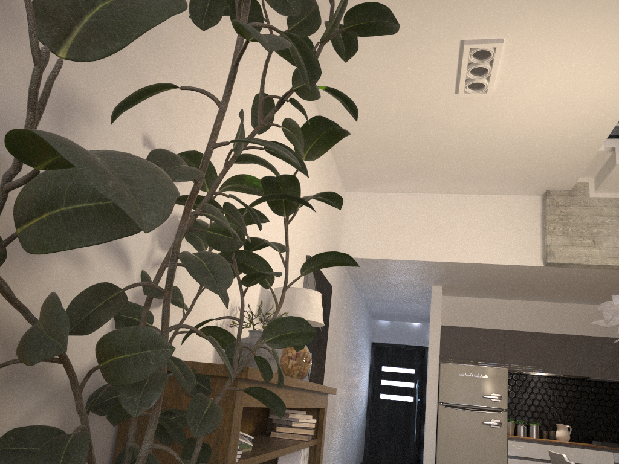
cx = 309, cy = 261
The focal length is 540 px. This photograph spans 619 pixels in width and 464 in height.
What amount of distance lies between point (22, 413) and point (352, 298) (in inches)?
249

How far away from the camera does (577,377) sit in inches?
278

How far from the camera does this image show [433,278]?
6819mm

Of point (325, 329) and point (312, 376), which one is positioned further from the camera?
point (325, 329)

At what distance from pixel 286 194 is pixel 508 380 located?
6.58m

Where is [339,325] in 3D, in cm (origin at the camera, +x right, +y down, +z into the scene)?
(36, 78, 652)

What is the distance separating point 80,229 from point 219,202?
2013mm

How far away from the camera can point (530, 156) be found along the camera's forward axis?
5.15 meters

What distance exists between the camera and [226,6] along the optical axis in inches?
64.4

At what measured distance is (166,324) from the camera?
106cm

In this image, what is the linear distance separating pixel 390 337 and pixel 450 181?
17.0ft

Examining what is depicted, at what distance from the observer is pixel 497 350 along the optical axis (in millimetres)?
7116

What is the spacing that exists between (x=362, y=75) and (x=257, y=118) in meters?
2.77

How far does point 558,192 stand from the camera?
5.80 m

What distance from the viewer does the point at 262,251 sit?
336cm

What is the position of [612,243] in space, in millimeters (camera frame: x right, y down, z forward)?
(3138, -190, 5551)

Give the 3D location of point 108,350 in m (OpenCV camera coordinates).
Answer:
(-0.34, 0.15, 0.91)

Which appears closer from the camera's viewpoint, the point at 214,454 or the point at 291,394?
the point at 214,454

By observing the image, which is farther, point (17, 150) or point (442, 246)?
point (442, 246)

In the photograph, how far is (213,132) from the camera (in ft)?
3.33

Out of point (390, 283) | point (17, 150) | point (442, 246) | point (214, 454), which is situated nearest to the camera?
point (17, 150)

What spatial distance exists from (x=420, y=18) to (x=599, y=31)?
3.74 ft

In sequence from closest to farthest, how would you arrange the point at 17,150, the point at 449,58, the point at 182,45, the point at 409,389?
the point at 17,150 → the point at 182,45 → the point at 449,58 → the point at 409,389
